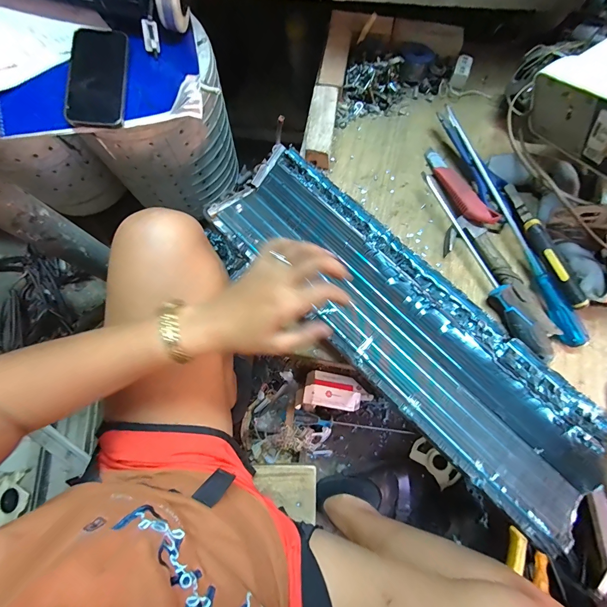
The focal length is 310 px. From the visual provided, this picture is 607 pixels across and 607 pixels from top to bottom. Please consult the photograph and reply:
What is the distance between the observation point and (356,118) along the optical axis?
20.28 inches

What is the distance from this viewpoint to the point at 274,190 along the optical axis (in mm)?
454

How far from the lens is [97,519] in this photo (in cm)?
21.7

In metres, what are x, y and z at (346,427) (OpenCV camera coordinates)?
(0.097, 0.282, 0.704)

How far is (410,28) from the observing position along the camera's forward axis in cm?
52.5

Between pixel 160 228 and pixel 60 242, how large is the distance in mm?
238

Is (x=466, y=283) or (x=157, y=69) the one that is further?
(x=157, y=69)

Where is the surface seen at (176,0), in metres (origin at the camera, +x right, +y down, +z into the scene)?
(-0.191, -0.453, 0.463)

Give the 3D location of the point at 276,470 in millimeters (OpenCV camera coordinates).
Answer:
(-47, 295, 544)

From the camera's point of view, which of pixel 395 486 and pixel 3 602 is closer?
pixel 3 602

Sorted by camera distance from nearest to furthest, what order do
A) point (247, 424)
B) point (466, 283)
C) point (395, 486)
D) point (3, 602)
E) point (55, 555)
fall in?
point (3, 602), point (55, 555), point (466, 283), point (395, 486), point (247, 424)

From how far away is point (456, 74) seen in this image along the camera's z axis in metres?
0.51

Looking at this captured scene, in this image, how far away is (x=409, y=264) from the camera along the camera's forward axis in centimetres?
40.4

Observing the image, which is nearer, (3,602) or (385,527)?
(3,602)

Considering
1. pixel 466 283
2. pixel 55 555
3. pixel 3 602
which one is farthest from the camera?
pixel 466 283

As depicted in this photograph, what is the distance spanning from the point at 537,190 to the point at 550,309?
18.2cm

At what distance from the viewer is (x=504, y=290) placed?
16.22 inches

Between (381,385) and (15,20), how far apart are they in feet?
2.51

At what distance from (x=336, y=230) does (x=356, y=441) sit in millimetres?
509

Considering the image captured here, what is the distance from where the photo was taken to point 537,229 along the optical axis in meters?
0.43

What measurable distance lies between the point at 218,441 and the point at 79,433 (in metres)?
0.44

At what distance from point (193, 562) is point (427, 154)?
58.3 cm

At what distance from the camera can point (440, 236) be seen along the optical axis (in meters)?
0.47
